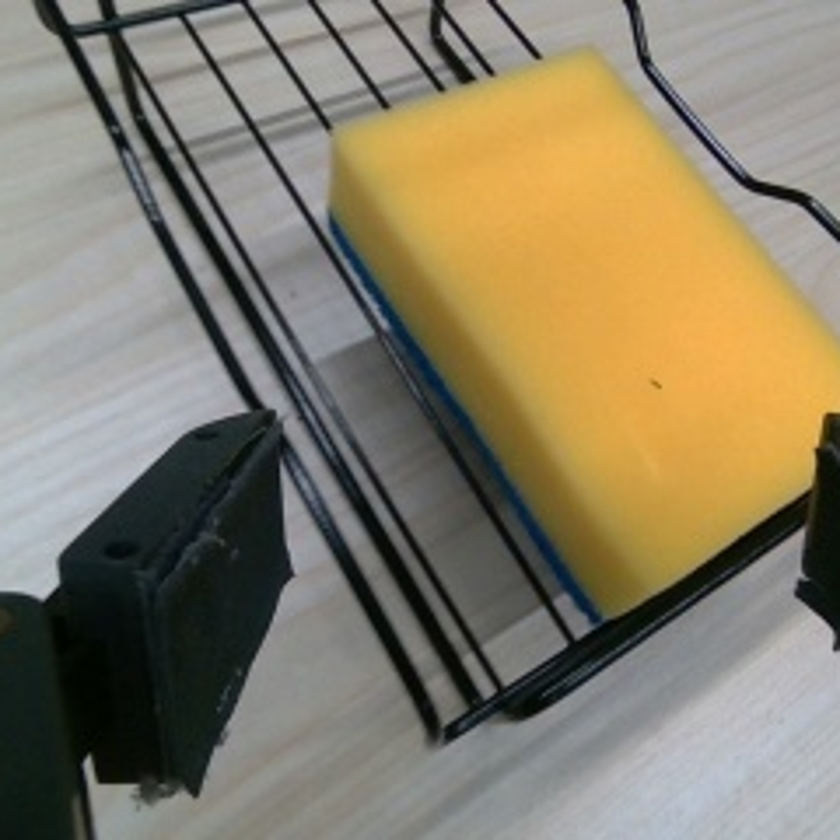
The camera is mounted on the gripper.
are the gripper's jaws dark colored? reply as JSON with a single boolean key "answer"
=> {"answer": true}
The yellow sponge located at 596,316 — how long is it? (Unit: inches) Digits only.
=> 4.3
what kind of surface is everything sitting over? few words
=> Light wood-grain surface
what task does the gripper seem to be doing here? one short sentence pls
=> The gripper seems to be picking up a sponge from a wire rack or placing it there.
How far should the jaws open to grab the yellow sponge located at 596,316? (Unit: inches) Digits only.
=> 2.9
